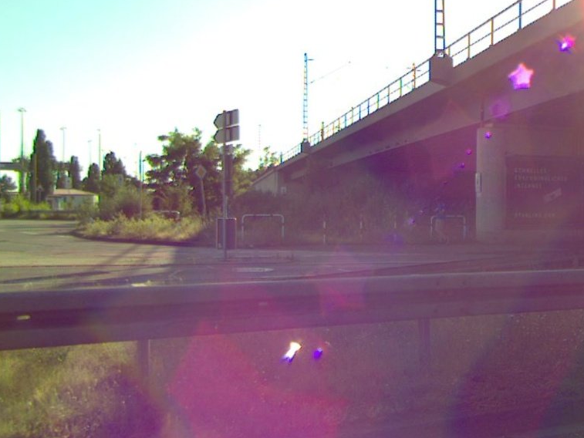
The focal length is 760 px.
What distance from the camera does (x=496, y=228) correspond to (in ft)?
97.0

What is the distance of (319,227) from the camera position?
93.0 ft

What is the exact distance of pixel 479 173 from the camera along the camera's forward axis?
97.8ft

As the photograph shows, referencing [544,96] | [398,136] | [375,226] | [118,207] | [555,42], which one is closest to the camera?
[555,42]

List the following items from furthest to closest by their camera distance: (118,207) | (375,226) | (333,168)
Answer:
(333,168) > (118,207) > (375,226)

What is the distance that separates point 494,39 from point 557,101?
402cm

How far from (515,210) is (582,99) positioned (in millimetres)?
5521

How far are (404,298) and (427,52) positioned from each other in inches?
1005

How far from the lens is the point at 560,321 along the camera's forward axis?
719 centimetres

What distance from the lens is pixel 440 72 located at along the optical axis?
29.3 metres

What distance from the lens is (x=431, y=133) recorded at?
4136cm

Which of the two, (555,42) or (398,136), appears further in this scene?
(398,136)

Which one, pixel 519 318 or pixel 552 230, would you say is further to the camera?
pixel 552 230

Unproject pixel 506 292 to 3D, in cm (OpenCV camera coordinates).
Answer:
(160, 53, 552)

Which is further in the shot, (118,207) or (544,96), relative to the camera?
(118,207)

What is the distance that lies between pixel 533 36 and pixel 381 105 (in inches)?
763

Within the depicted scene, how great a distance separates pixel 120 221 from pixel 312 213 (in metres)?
7.89

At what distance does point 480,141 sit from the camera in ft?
97.7

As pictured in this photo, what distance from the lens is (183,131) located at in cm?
5577

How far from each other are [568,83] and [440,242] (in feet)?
23.1

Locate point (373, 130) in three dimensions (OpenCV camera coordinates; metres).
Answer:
(5.63, -5.80, 51.45)

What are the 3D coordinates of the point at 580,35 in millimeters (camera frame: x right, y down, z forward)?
(8918, -5499, 22301)

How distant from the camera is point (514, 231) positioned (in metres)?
29.7
